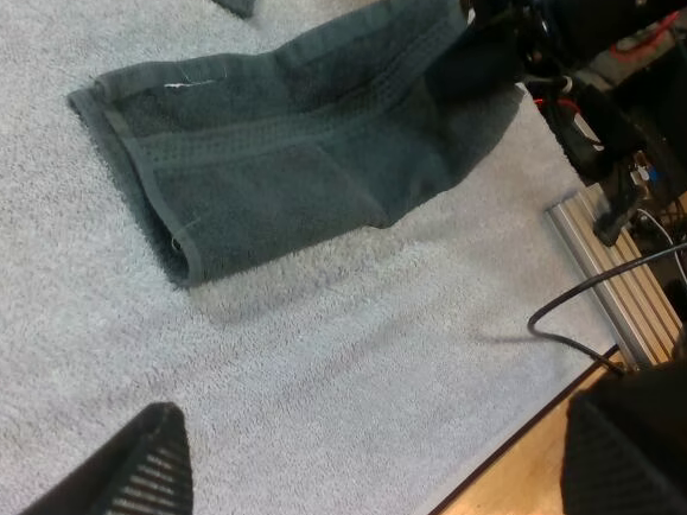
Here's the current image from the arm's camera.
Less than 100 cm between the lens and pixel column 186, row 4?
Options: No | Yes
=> Yes
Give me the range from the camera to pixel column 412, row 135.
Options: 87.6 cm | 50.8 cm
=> 50.8 cm
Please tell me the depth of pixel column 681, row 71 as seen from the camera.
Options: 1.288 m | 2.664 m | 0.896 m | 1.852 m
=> 1.288 m
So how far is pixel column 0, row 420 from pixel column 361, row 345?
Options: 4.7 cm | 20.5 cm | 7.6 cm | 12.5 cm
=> 20.5 cm
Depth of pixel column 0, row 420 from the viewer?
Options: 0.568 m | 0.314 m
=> 0.314 m
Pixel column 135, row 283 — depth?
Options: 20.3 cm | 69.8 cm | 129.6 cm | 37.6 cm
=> 37.6 cm
